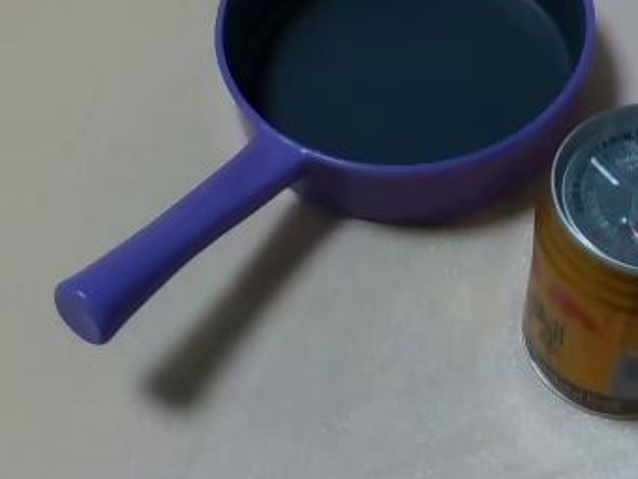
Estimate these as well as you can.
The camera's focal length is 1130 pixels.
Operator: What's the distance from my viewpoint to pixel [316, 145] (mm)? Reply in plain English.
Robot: Pixel [316, 145] appears at a camera distance of 448 mm.
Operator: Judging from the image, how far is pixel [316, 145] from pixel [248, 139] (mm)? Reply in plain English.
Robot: In the real scene, pixel [316, 145] and pixel [248, 139] are separated by 39 mm, point to point.
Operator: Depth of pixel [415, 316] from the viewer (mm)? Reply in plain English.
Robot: As far as I can tell, pixel [415, 316] is 410 mm from the camera.
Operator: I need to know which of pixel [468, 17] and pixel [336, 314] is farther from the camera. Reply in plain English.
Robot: Of the pair pixel [468, 17] and pixel [336, 314], the one farther out is pixel [468, 17].
